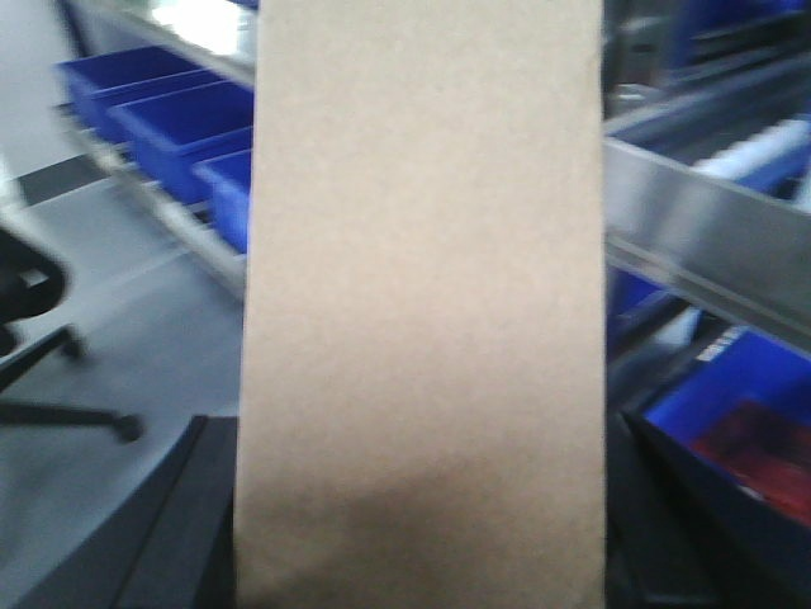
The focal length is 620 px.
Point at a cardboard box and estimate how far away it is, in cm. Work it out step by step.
Position in the image: (423, 317)
Edge pixels: (246, 304), (602, 304)
Apparent span = 602 - 246 = 356 px
True span ≈ 4.8 cm
Distance = focal length · true span / apparent span = 620 · 4.8 / 356 = 8.4 cm
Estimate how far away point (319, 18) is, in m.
0.085
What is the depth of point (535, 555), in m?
0.082
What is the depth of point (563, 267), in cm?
8.4
